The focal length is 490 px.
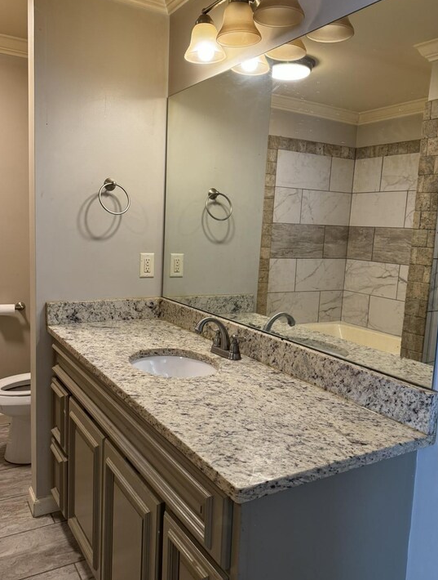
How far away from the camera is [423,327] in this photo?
46.2 inches

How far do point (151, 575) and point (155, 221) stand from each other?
1492 millimetres

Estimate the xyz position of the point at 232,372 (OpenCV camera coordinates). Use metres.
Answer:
(0.04, 0.26, 1.55)

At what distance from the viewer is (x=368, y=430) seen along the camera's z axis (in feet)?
3.70

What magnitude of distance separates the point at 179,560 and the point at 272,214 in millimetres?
1103

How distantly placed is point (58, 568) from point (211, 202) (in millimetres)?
1571

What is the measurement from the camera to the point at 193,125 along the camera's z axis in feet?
7.03

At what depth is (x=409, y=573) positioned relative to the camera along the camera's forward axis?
119 cm

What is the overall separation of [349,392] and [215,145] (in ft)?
4.04

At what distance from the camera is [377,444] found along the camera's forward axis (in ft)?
3.48

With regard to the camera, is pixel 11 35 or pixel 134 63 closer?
pixel 134 63

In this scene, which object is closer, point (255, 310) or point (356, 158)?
point (356, 158)

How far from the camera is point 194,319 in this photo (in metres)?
2.08

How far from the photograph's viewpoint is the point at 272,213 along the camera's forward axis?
1719 mm

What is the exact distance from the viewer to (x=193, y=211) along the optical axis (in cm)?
217

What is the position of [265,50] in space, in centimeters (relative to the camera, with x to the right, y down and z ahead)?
(16, -82, 166)

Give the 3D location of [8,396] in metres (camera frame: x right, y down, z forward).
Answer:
(-1.08, 0.55, 2.49)

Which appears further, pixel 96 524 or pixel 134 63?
pixel 134 63

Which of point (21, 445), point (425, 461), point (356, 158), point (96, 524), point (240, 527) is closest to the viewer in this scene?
point (240, 527)

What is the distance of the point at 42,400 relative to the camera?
214 centimetres

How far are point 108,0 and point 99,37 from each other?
16cm

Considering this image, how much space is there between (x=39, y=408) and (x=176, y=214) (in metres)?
1.06

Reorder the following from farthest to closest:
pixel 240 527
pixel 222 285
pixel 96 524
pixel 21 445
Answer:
pixel 21 445 > pixel 222 285 > pixel 96 524 > pixel 240 527
